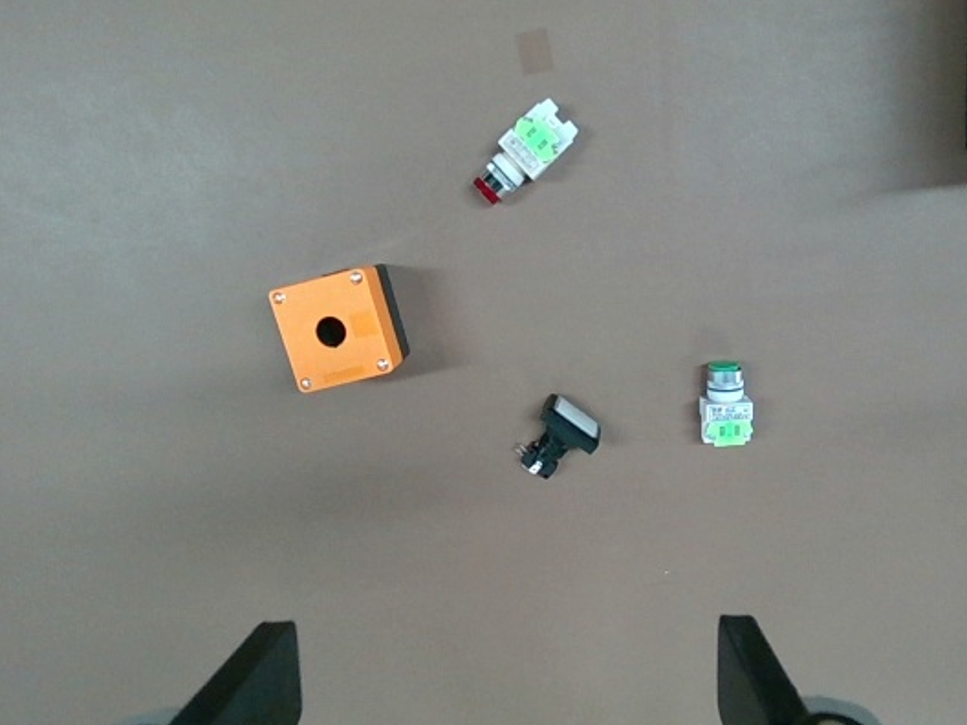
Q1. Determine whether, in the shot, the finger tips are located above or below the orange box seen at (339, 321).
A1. Below

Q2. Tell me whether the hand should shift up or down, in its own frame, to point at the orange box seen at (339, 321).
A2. Up

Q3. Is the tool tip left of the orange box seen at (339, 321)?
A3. Nope

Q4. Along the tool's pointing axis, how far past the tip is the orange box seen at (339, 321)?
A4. 35.3 cm

